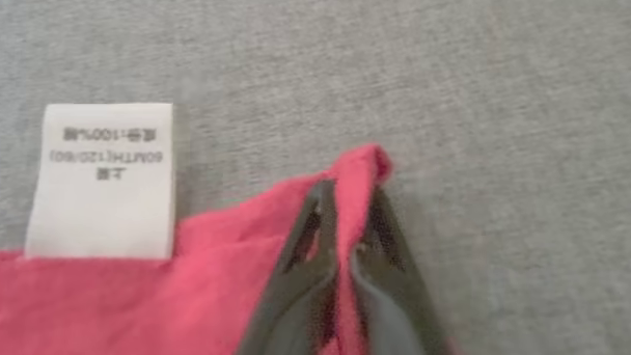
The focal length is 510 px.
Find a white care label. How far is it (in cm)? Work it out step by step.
Location: (102, 212)
Endpoints: (38, 179), (173, 181)
Span in pixels = sqrt((173 - 38)^2 + (181 - 179)^2) = 135 px
Physical span: about 3.0 cm
Depth = focal length * physical span / span in pixels = 510 * 3.0 / 135 = 11.3 cm
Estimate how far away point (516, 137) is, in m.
0.11
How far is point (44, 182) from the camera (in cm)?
11.1
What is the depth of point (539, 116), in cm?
11.4
